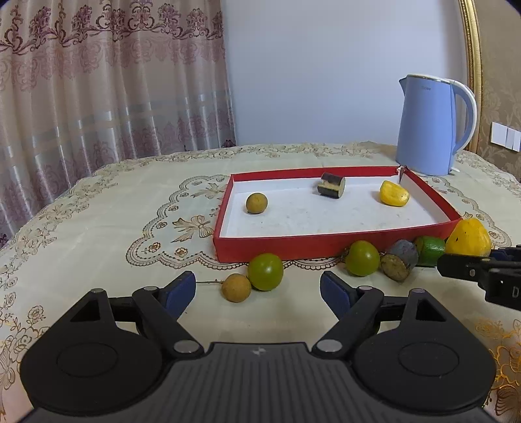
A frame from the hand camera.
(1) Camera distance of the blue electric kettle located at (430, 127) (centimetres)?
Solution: roughly 41.8 cm
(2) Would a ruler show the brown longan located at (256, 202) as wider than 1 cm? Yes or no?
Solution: yes
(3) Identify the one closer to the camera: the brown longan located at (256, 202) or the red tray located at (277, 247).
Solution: the red tray
